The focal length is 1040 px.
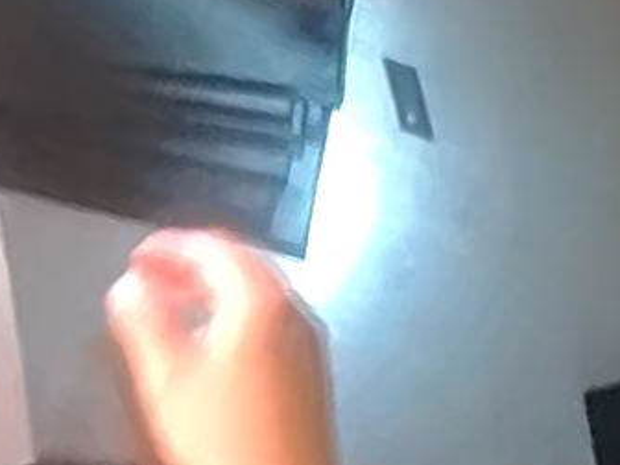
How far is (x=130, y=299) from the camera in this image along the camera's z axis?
1.344ft

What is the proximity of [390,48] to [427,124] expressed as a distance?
0.047m

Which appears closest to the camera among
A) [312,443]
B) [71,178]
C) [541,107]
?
[312,443]

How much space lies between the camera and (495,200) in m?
0.570

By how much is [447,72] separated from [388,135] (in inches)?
2.12

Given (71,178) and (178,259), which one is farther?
(71,178)

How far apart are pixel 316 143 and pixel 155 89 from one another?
9.2 centimetres

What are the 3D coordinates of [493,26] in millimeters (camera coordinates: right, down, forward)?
(101, -115, 602)

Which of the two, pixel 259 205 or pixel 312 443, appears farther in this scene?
pixel 259 205

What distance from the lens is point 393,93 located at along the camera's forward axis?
22.57 inches

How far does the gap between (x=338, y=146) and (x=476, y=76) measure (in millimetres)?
92

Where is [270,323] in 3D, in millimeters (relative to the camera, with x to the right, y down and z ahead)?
(-15, 34, 393)

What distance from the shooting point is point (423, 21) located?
592 millimetres

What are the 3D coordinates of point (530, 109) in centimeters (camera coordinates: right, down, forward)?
(11.9, -6.7, 59.1)

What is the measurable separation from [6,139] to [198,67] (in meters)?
0.112

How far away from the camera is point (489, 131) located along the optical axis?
58.2cm

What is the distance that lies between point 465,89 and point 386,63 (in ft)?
0.150

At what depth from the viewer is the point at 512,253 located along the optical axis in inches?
22.07

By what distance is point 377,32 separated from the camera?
582 mm

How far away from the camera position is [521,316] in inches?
21.65

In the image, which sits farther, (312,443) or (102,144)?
(102,144)

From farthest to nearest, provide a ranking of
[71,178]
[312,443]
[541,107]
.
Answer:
[541,107] > [71,178] > [312,443]

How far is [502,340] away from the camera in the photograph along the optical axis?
54.8cm
